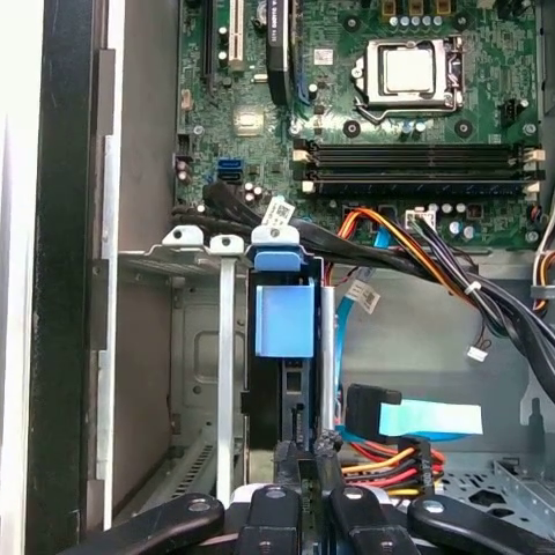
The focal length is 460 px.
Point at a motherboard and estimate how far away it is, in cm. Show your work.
Pixel: (394, 106)
Opposite edges: (178, 124), (538, 124)
Size in the image = 538 − 178 = 360 px
True size ≈ 24.2 cm
Distance from the camera = focal length × true size / size in the image = 460 × 24.2 / 360 = 30.9 cm
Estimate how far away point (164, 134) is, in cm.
28.8
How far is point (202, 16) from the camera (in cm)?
31.6
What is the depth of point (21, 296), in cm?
33.6
